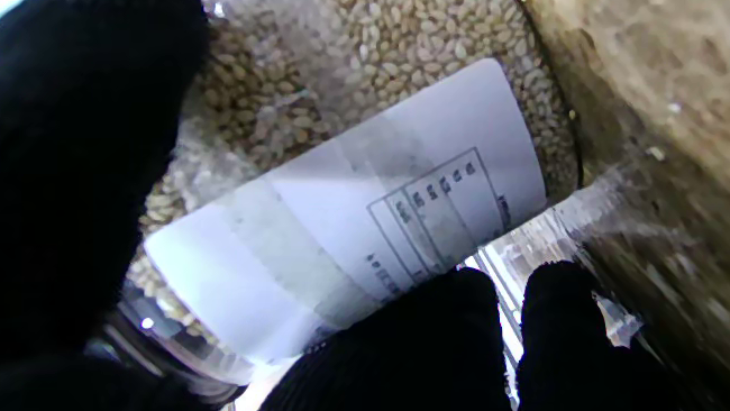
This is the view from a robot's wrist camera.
The image puts the white label at a depth of four inches.
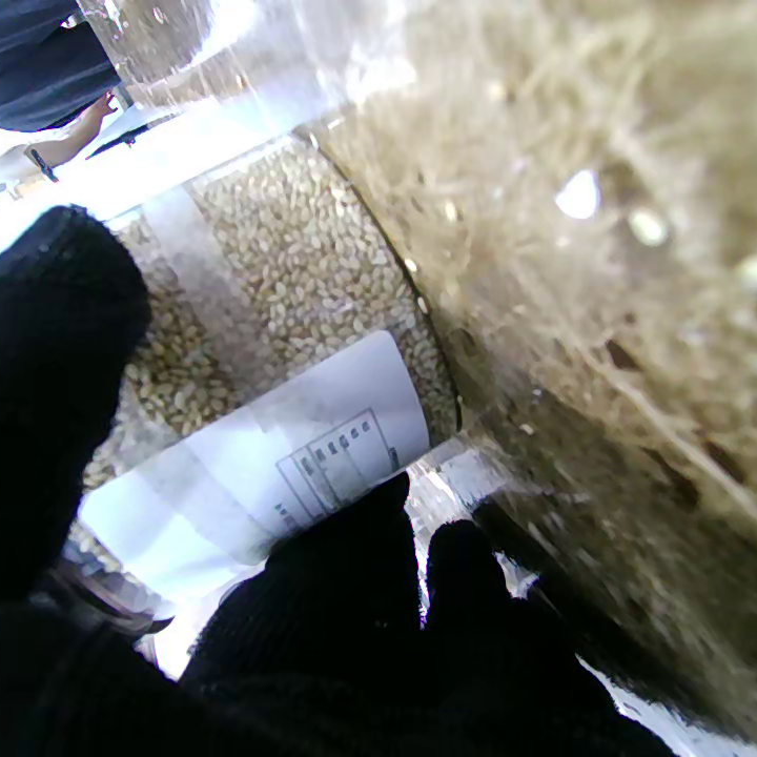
The image puts the paper label at a depth of four inches.
